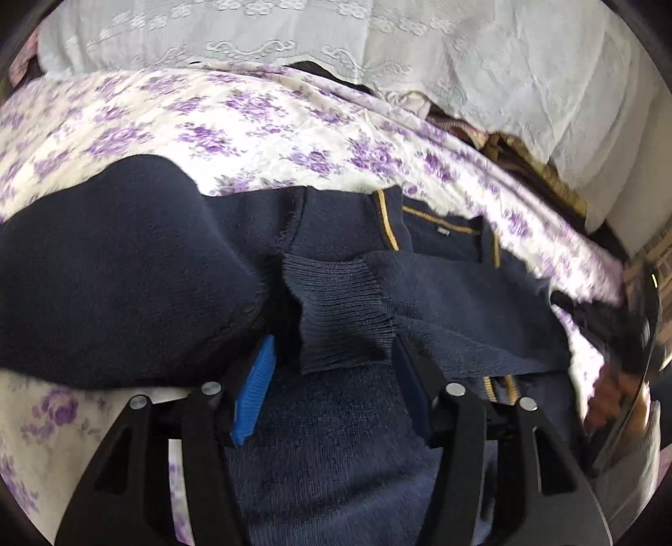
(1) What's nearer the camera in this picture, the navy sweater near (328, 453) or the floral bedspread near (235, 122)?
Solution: Closer: the navy sweater
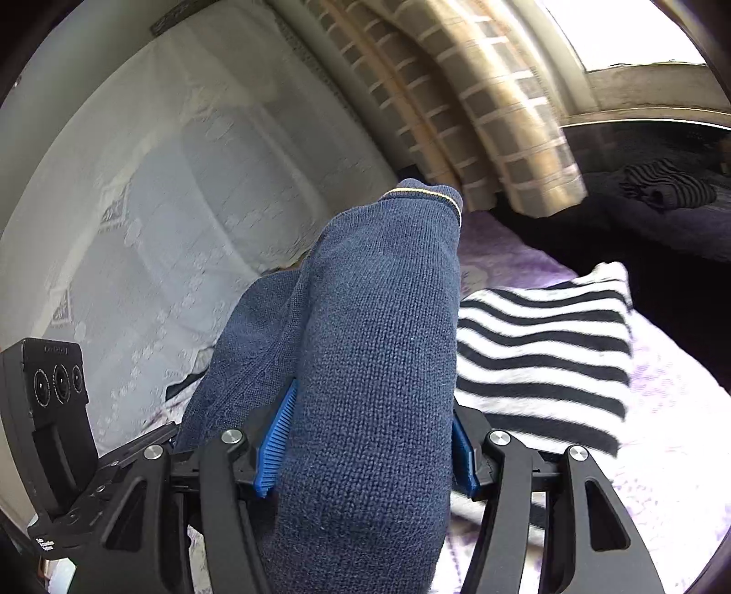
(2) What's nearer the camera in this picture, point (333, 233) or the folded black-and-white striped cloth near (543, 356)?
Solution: Closer: point (333, 233)
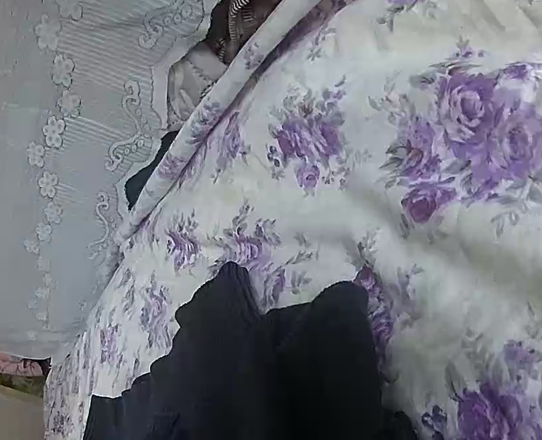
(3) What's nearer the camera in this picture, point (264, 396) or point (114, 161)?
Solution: Closer: point (264, 396)
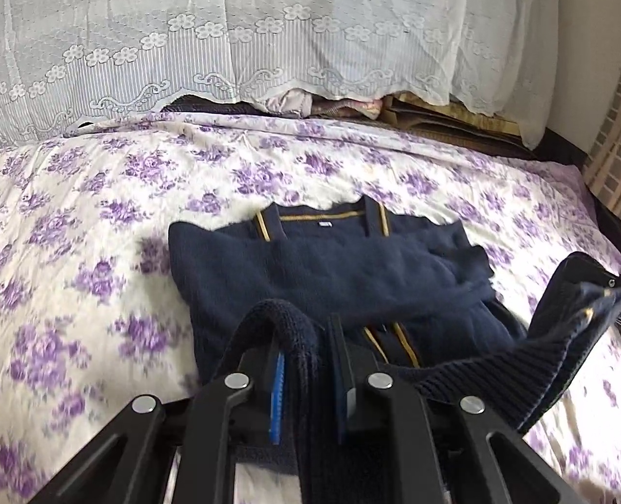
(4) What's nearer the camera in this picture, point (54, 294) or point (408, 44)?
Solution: Closer: point (54, 294)
